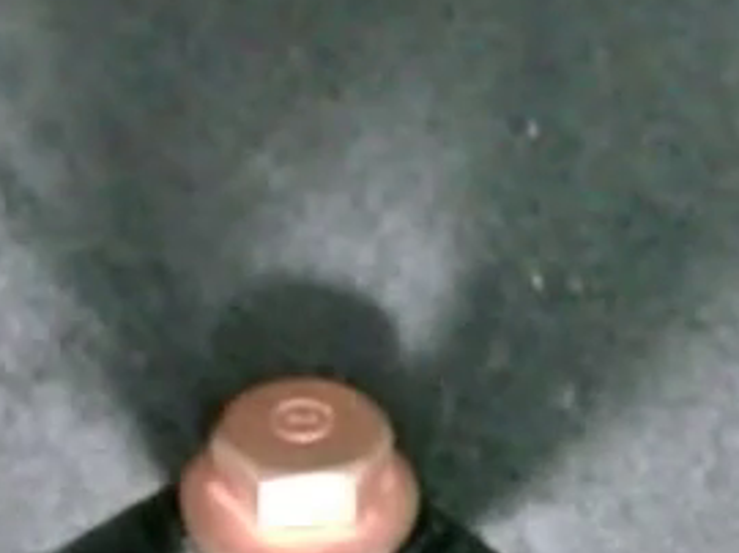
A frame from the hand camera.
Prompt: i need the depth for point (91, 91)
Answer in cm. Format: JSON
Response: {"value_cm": 10.4}

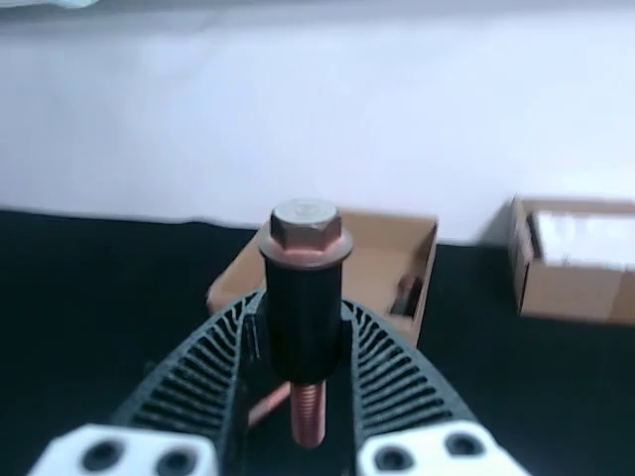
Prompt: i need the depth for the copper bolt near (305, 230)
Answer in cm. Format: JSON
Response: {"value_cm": 10.3}

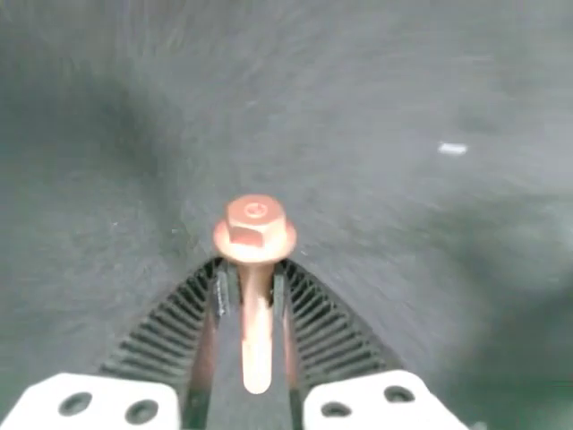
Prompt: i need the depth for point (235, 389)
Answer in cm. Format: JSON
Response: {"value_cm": 20.8}

